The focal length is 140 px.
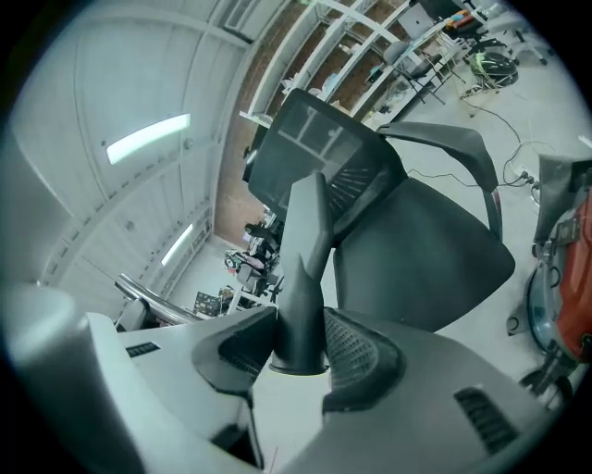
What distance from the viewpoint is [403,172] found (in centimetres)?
40.8

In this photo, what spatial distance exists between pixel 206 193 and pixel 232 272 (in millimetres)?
3182

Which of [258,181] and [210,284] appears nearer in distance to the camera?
[258,181]

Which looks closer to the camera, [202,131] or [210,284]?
[202,131]

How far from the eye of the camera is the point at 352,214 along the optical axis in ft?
1.836

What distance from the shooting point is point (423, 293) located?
0.254 meters

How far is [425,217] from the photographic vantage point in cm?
31.9

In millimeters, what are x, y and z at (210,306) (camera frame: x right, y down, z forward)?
(-1124, 840, 1507)

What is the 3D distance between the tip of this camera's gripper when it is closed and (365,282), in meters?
0.405

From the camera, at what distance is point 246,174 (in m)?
2.773

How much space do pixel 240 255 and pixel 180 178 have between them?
2305 mm

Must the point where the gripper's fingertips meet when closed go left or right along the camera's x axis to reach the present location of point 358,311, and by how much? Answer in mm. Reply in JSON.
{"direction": "right", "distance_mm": 195}

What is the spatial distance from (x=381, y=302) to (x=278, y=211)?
1.731 feet

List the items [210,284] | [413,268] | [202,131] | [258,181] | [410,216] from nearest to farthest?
[413,268] < [410,216] < [258,181] < [202,131] < [210,284]

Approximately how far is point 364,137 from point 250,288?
8.473ft

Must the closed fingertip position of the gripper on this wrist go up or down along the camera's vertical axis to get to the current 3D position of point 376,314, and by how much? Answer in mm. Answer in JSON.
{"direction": "down", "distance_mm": 155}

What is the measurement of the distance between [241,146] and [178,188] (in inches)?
69.13

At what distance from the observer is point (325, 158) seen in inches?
18.07

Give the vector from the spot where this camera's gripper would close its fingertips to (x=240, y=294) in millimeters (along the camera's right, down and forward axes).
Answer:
(-766, 656, 1579)

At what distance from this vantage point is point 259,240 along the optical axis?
162.72 inches

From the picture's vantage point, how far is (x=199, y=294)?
142.8 centimetres

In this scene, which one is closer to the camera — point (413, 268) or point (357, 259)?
point (413, 268)

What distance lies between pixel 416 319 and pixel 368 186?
0.439 metres

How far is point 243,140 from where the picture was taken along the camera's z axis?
2.633m

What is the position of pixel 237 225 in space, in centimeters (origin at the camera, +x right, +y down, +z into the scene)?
(-222.4, -54.0, 477.5)

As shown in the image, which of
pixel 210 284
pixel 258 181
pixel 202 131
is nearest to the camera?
pixel 258 181

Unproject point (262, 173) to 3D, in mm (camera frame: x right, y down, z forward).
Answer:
(-168, -303, 590)
